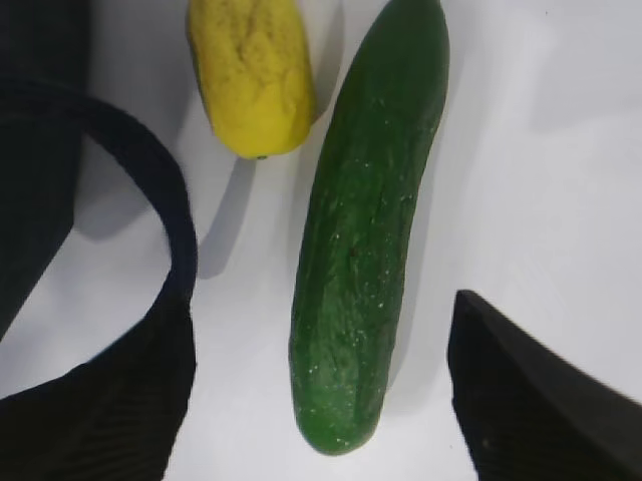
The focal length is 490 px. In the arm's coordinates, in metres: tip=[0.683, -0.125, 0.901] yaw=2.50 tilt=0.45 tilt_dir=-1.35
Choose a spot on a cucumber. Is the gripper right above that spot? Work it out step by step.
Cucumber: at (366, 231)
Going straight down, the gripper lands at: (371, 270)
Offset right in the image ≈ -0.002 m
Offset up in the image ≈ 0.015 m
Image right, in the arm's axes = (cos(yaw), sin(yaw)) = (cos(2.50), sin(2.50)) = (-0.801, 0.598)
Image up, in the arm's axes = (-sin(yaw), cos(yaw)) = (-0.598, -0.801)
Move = offset right × image right + offset up × image up = -0.002 × (-0.801, 0.598) + 0.015 × (-0.598, -0.801) = (-0.007, -0.013) m
New position = tip + move = (0.683, -0.125) + (-0.007, -0.013) = (0.676, -0.138) m
Length of the move = √((-0.007)² + (-0.013)²) = 0.015 m
Lined up (within 0.02 m)? 0.015 < 0.02, so yes
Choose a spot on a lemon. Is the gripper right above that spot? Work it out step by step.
Lemon: at (252, 75)
Going straight down, the gripper lands at: (371, 270)
Offset right in the image ≈ -0.046 m
Offset up in the image ≈ 0.069 m
Image right, in the arm's axes = (cos(yaw), sin(yaw)) = (cos(2.50), sin(2.50)) = (-0.801, 0.598)
Image up, in the arm's axes = (-sin(yaw), cos(yaw)) = (-0.598, -0.801)
Move = offset right × image right + offset up × image up = -0.046 × (-0.801, 0.598) + 0.069 × (-0.598, -0.801) = (-0.004, -0.083) m
New position = tip + move = (0.683, -0.125) + (-0.004, -0.083) = (0.679, -0.208) m
Length of the move = √((-0.004)² + (-0.083)²) = 0.083 m
Lined up (within 0.02 m)? 0.083 ≥ 0.02, so no
